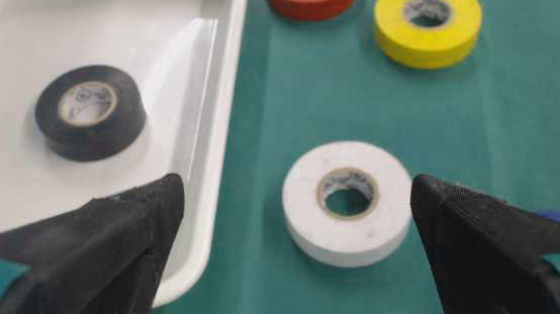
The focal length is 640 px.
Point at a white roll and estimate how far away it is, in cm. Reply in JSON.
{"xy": [347, 241], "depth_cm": 35.5}
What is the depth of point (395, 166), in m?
0.38
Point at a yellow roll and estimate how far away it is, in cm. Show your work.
Position in the image: (428, 16)
Opposite edges: (375, 22), (480, 22)
Apparent size = 480 − 375 = 105 px
True size ≈ 7.2 cm
Distance from the camera = focal length × true size ÷ apparent size = 640 × 7.2 ÷ 105 = 43.9 cm
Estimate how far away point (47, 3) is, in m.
0.50
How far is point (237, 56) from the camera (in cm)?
41.6
